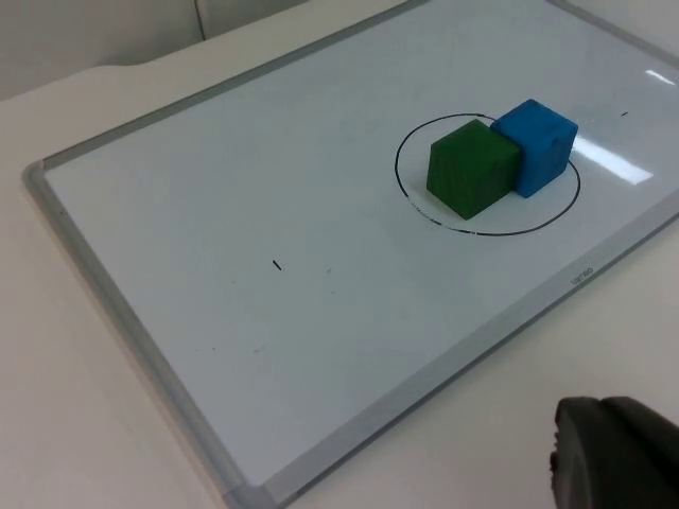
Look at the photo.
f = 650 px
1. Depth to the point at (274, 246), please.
51.7 cm.
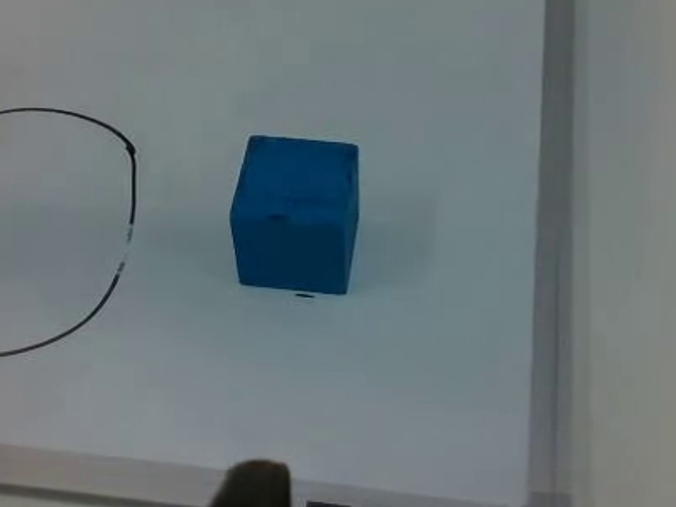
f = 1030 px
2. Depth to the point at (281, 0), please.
60.3 cm.
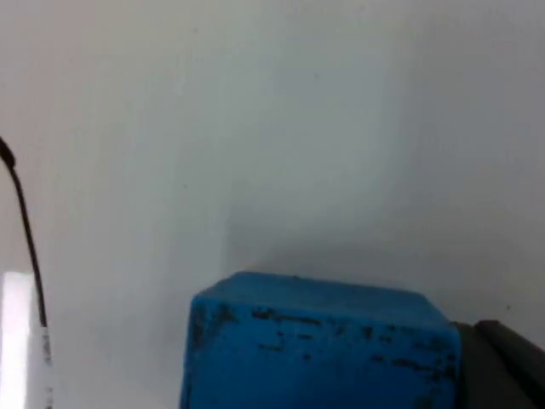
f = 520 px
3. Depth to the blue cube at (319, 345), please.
9.4 cm.
